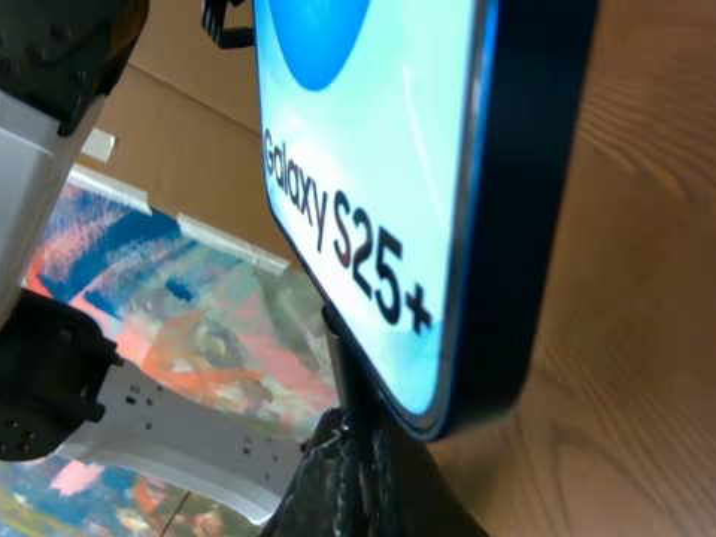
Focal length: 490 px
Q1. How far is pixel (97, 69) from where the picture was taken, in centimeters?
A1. Roughly 19.3 cm

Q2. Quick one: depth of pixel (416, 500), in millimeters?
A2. Roughly 62 mm

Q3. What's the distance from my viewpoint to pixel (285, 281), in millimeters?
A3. Roughly 1015 mm

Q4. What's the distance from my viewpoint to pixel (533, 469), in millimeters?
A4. Roughly 423 mm

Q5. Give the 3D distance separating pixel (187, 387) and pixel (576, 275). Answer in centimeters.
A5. Roughly 90.7 cm

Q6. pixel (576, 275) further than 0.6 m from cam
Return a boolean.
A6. False

